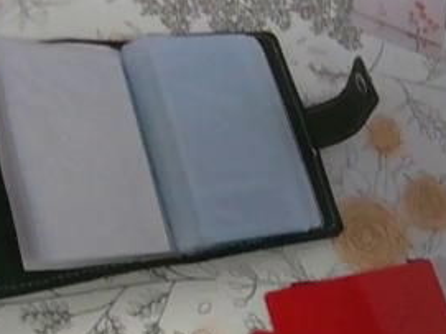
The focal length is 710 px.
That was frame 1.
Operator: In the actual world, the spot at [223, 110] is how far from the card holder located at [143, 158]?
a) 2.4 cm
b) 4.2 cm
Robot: b)
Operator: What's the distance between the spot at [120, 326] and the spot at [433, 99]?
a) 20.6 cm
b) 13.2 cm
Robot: a)
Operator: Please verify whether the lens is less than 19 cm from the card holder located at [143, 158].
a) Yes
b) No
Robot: b)
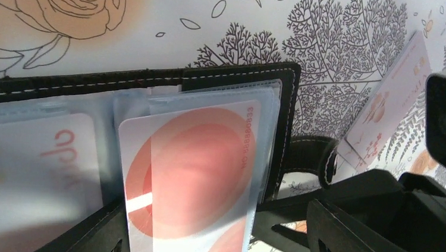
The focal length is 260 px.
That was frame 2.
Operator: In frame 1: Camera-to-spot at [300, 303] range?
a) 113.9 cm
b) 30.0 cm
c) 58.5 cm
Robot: b)
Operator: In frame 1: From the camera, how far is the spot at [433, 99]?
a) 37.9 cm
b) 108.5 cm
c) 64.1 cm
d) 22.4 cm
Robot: a)
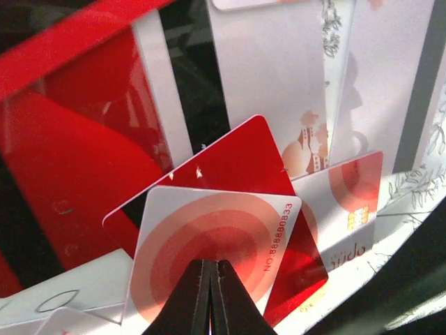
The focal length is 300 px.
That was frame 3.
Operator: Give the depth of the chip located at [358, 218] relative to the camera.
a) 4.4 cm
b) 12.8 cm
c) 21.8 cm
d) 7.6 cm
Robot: b)
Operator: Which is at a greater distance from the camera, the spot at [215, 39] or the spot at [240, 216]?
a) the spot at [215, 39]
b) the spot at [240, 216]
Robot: b)
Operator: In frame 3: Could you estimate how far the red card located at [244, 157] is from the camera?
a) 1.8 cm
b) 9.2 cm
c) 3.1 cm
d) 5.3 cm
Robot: b)
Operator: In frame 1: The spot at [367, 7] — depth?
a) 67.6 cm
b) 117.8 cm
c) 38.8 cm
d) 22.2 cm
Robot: c)
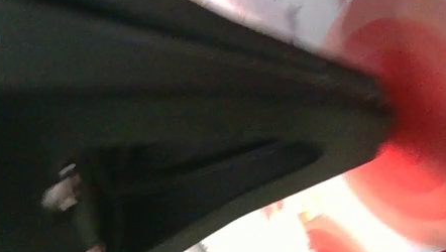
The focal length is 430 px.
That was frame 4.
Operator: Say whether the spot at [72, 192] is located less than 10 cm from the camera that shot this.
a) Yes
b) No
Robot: a)
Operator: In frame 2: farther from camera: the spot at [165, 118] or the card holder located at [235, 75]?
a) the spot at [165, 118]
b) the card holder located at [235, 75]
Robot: b)
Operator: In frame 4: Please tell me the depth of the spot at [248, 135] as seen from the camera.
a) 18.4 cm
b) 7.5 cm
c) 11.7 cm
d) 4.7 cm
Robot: b)
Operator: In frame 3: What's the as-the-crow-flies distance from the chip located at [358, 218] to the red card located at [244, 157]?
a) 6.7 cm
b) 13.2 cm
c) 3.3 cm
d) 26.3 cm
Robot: a)
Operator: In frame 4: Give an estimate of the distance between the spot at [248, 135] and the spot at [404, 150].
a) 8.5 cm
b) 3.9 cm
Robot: b)
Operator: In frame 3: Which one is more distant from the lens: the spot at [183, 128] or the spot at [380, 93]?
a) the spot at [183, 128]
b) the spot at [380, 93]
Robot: b)
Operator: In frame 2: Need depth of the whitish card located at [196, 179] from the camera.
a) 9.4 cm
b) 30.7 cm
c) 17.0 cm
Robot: a)
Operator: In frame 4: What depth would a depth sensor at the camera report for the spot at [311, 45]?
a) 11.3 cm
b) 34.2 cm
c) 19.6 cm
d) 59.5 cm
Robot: a)
